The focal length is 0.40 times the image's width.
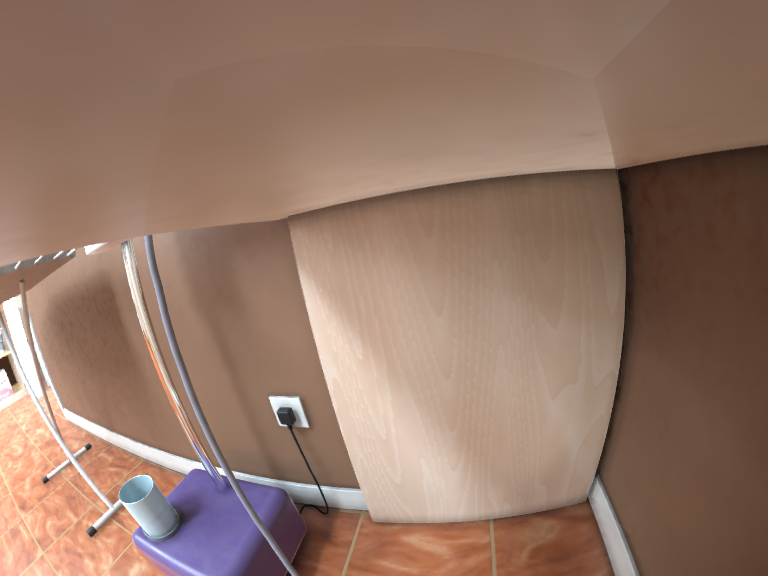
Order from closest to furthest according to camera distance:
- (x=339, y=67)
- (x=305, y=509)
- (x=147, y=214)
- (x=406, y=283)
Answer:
1. (x=339, y=67)
2. (x=147, y=214)
3. (x=406, y=283)
4. (x=305, y=509)

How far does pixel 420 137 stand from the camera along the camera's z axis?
0.154 m

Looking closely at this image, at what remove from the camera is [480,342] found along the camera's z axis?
484mm

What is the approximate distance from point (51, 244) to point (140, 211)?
0.079 metres

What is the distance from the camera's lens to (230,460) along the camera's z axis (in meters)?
0.763

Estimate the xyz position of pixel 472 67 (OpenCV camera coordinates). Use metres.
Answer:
(0.026, -0.066, 0.073)

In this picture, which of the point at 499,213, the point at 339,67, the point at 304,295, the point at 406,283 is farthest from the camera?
the point at 304,295

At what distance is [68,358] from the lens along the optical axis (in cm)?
92.2

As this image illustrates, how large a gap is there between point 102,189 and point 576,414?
694 mm

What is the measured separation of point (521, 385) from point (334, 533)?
2.005 ft

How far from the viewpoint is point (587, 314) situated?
0.439m

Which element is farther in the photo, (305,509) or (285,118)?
(305,509)

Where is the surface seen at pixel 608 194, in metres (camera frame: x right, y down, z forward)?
(0.359, -0.150, 0.387)

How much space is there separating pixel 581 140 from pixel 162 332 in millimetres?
938

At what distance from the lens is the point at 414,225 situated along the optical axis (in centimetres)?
45.9

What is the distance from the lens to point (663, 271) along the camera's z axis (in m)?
0.321

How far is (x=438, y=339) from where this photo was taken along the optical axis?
49.6 cm

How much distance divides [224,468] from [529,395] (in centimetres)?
52.0

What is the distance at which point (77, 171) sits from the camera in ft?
0.204

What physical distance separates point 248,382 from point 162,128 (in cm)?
70.0

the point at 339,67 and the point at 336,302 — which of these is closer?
the point at 339,67

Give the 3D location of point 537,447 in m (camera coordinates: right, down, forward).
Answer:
(0.311, 0.323, 0.513)
